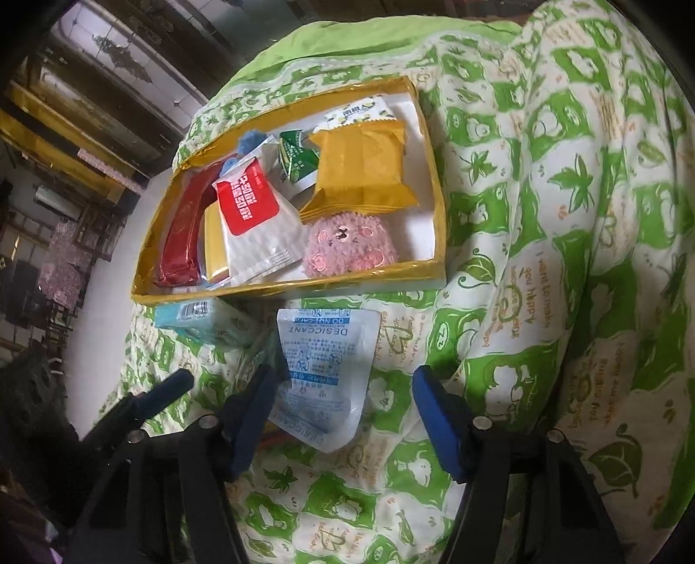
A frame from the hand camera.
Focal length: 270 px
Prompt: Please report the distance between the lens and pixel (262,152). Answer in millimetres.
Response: 191

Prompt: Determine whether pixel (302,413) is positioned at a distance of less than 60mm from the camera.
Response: No.

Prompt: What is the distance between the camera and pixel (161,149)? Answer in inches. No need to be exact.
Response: 59

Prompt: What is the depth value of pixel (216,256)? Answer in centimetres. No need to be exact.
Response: 20

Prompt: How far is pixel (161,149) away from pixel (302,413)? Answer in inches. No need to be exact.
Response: 91

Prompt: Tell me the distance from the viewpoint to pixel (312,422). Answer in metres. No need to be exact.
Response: 0.15

